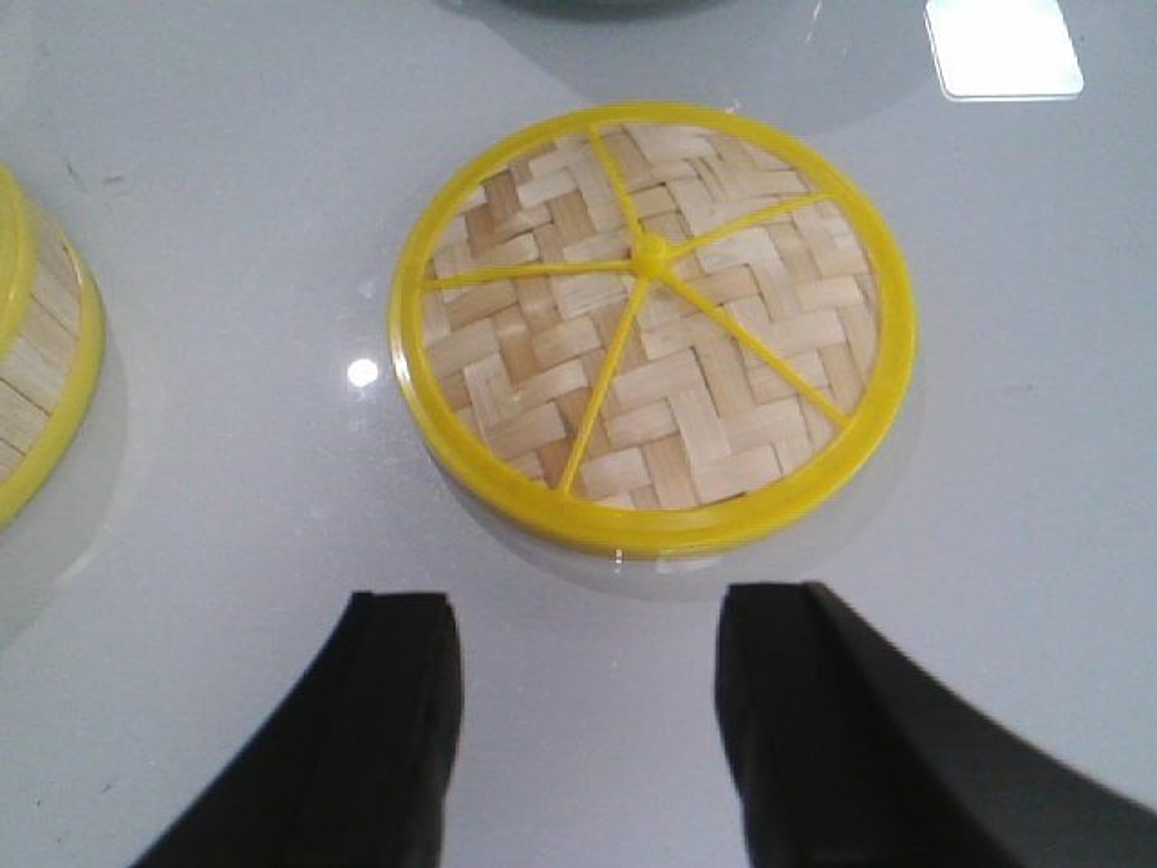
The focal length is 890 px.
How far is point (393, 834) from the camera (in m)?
0.075
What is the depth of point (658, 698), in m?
0.320
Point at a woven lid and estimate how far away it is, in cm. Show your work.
Pixel: (653, 330)
Endpoints: (400, 380), (905, 279)
Size in the image = √((905 − 400)² + (380 − 279)²) = 515 px
Physical size ≈ 21.5 cm
Distance from the camera = focal length × physical size ÷ size in the image = 890 × 21.5 ÷ 515 = 37.2 cm
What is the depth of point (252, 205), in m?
0.427
